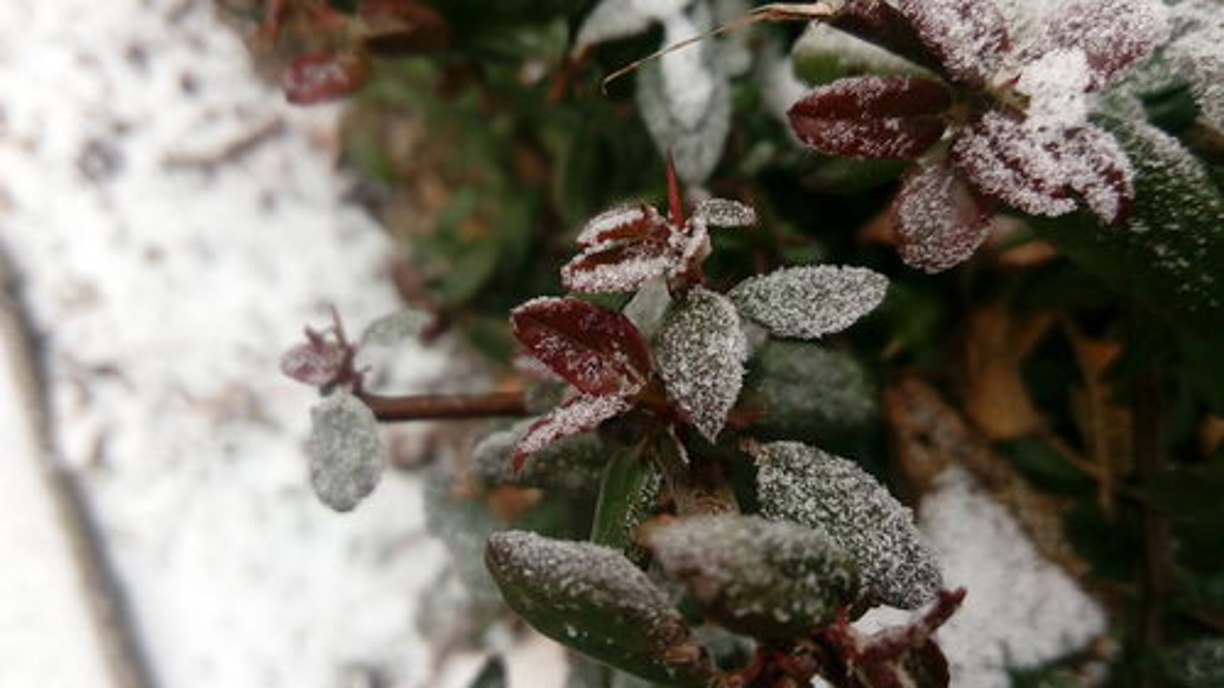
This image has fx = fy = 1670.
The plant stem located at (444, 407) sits 0.21m from the camera.
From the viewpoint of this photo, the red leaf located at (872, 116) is 0.18m away.
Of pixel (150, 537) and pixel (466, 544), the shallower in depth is pixel (466, 544).
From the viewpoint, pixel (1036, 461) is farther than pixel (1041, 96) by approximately 0.06m.
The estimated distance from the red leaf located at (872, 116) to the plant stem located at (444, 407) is 0.07m.
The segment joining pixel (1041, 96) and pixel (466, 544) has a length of 0.10m.
